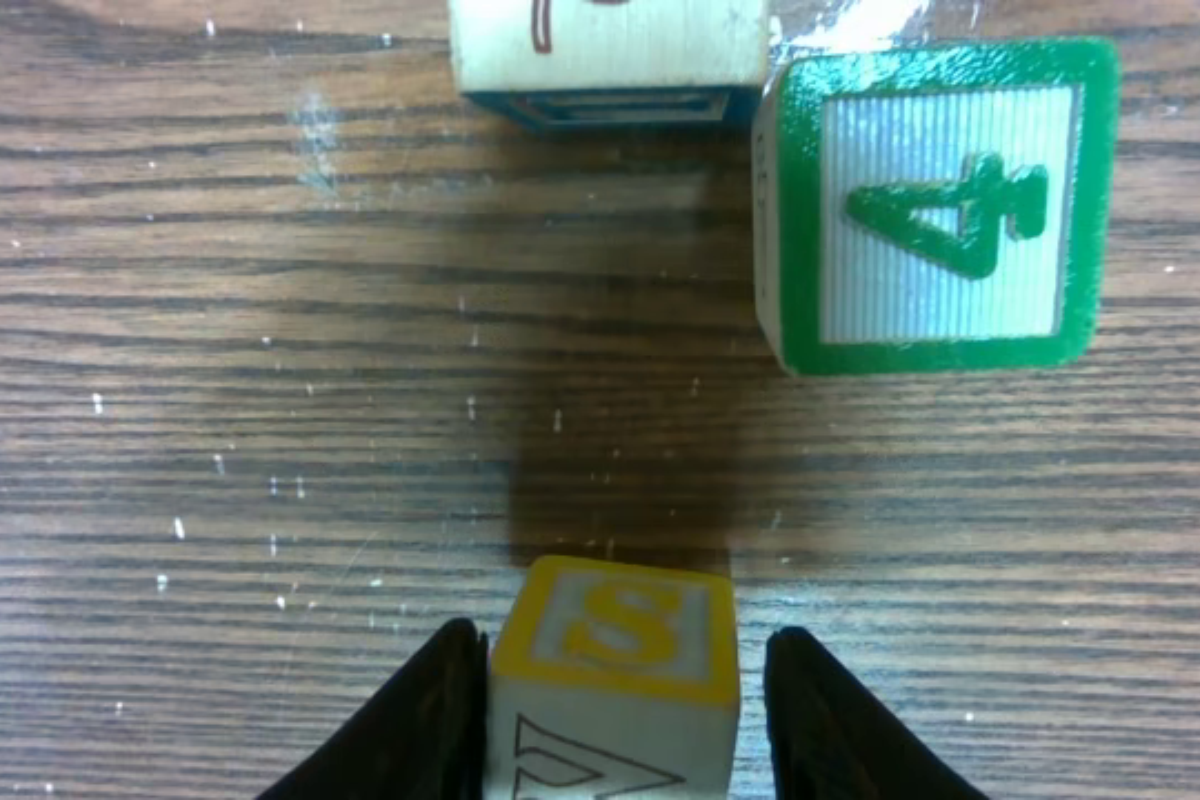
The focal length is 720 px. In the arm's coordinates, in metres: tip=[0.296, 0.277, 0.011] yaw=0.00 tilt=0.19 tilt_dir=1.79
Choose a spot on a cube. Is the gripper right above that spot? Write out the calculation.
Cube: at (614, 681)
Where the gripper would land: (642, 662)
Error right in the picture ~ -0.003 m
Error up in the picture ~ 0.006 m, after correcting for the viewing angle (in raw pixels, the point is below the landing spot)
Picture right, in the arm's axes = (cos(yaw), sin(yaw)) = (cos(0.00), sin(0.00)) = (1.000, 0.000)
Picture up, in the arm's axes = (-sin(yaw), cos(yaw)) = (0.000, 1.000)
Move = error right * picture right + error up * picture up = -0.003 * (1.000, 0.000) + 0.006 * (0.000, 1.000) = (-0.003, 0.006) m
Target = tip + move = (0.296, 0.277) + (-0.003, 0.006) = (0.293, 0.283) m
Length of the move = sqrt((-0.003)**2 + 0.006**2) = 0.007 m
Lined up (within 0.02 m)? 0.007 < 0.02, so yes
